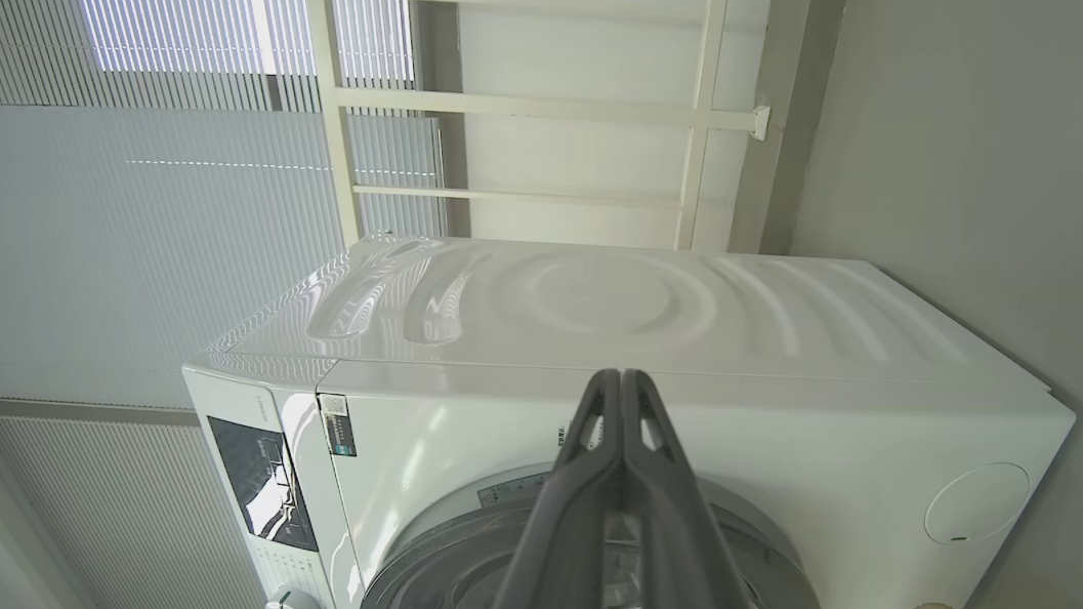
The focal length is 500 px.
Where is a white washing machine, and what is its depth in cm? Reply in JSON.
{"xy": [385, 396], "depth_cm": 40.2}
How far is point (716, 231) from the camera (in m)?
1.224
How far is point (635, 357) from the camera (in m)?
0.466
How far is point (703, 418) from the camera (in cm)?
40.6
